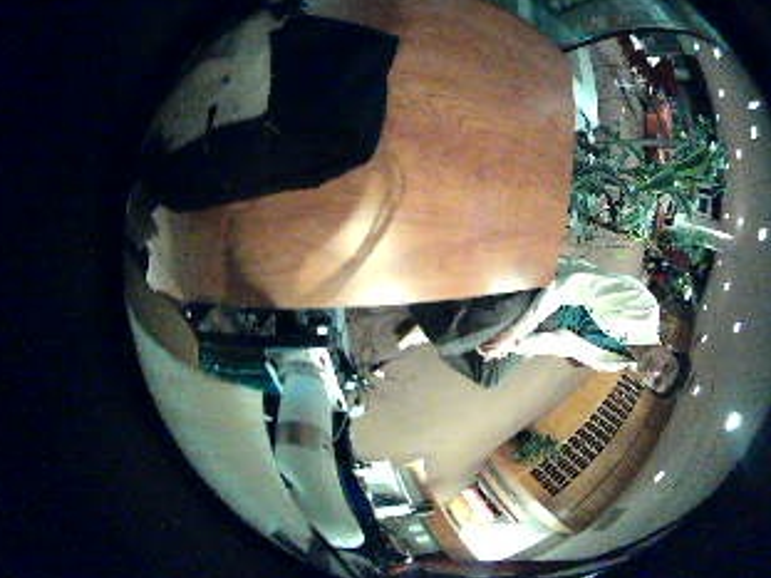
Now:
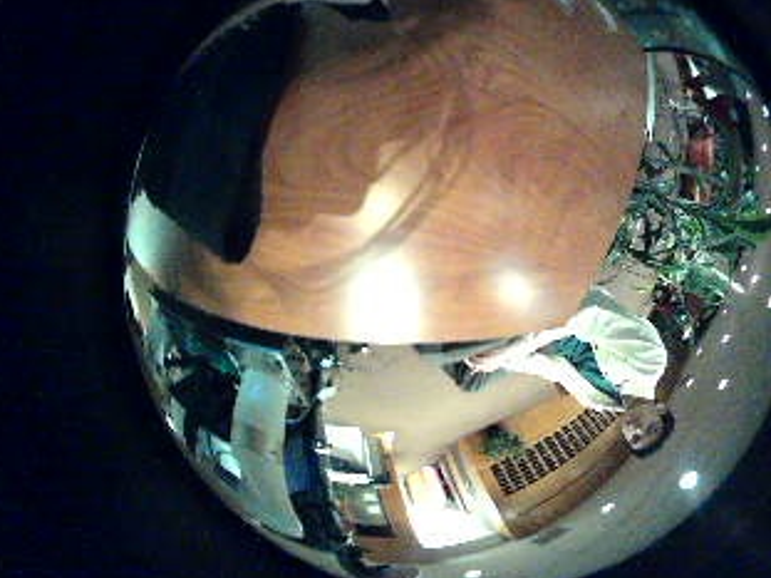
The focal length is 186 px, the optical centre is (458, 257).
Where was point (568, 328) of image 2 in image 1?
[559, 297]
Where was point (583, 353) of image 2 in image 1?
[582, 319]
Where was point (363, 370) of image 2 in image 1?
[383, 396]
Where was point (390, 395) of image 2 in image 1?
[414, 417]
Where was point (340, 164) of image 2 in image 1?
[390, 182]
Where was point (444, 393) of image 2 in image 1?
[466, 404]
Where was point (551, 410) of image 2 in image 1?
[575, 403]
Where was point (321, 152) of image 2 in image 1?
[377, 176]
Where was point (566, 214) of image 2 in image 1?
[521, 194]
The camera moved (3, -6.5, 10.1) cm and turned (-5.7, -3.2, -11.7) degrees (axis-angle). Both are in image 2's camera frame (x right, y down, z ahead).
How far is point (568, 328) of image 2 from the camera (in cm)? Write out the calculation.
Same point in image 1: (559, 297)
Lens distortion: too large to triangulate
Depth by eye ≈ 49.6 cm
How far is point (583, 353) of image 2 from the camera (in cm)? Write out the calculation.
Same point in image 1: (582, 319)
Lens distortion: too large to triangulate
Depth by eye ≈ 56.0 cm
